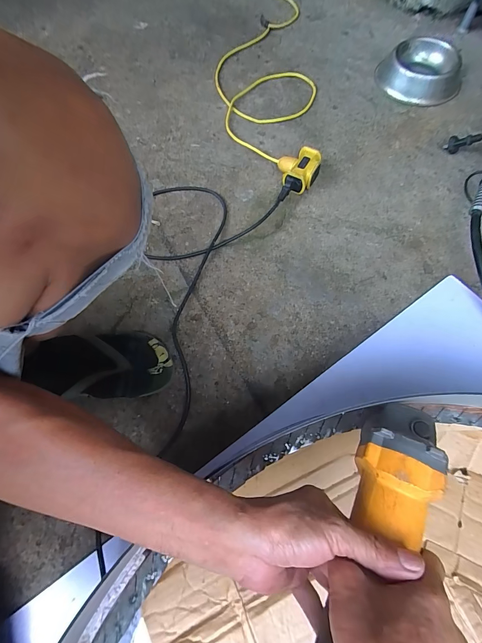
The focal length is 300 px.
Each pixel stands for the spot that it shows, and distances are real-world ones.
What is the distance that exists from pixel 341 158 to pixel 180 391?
59.6 centimetres

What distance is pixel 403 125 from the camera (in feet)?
2.280

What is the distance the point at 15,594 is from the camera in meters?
0.379

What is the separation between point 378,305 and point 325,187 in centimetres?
27.8

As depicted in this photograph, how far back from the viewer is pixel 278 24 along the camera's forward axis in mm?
831

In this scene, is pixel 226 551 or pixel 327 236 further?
pixel 327 236

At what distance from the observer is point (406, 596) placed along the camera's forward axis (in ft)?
0.642

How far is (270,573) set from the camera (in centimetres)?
21.7

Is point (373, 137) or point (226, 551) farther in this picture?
point (373, 137)

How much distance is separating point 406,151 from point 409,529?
28.69 inches

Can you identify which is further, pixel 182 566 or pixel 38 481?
pixel 182 566

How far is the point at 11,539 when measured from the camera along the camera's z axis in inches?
15.79

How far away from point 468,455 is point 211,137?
761 mm

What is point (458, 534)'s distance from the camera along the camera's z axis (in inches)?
14.57

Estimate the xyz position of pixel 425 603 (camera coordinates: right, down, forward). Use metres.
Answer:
(0.120, 0.183, 0.192)

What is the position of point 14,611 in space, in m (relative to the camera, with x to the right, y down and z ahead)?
(-0.283, 0.362, 0.370)

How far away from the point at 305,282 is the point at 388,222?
216 millimetres

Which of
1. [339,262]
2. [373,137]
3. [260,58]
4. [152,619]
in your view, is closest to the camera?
[152,619]

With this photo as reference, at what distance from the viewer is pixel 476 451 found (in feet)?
1.324

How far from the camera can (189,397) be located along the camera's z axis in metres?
0.467

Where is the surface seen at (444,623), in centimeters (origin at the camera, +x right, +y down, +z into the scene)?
(12.8, 19.0, 18.6)

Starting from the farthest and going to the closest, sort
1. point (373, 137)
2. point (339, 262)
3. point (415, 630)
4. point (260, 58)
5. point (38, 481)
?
point (260, 58)
point (373, 137)
point (339, 262)
point (38, 481)
point (415, 630)

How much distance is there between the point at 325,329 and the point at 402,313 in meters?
0.137
